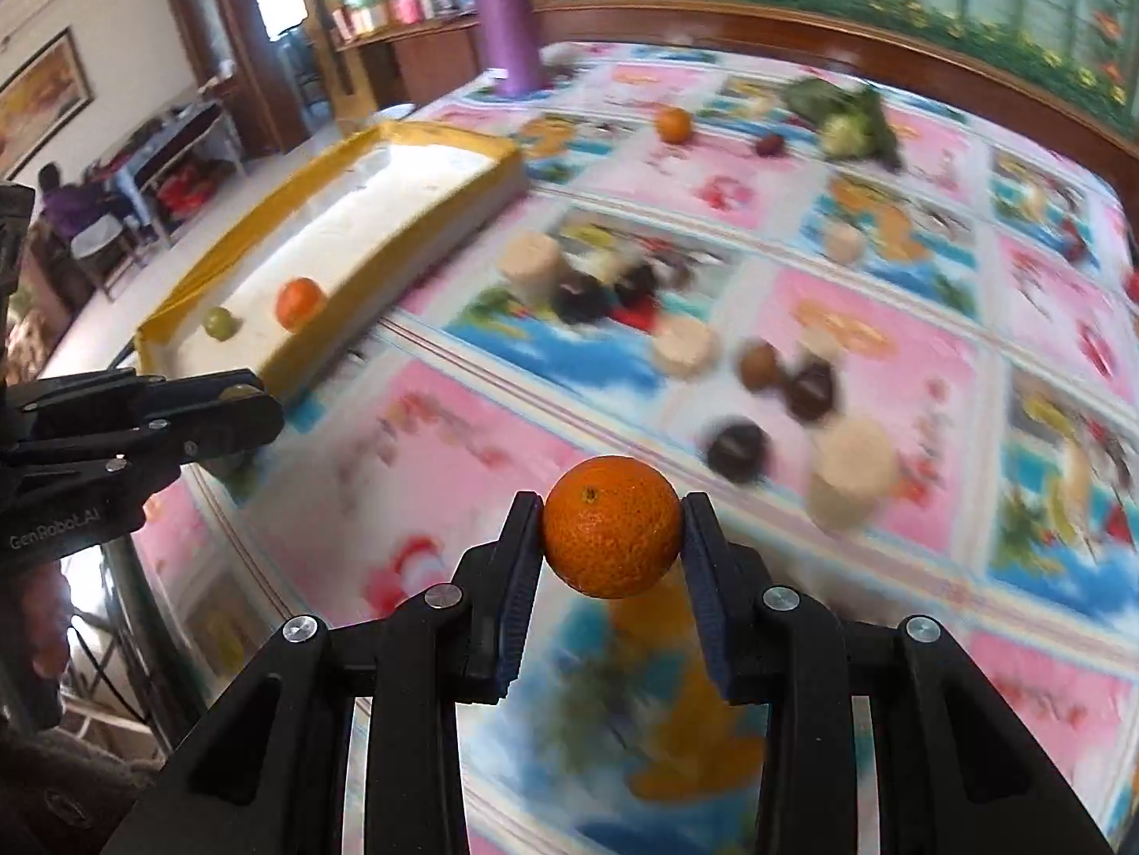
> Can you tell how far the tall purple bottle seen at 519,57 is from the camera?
45.4 cm or so.
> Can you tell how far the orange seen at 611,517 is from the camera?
10.3 cm or so.
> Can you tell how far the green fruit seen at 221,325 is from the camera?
26.9 cm or so.
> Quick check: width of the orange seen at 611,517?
3.2 cm or so.
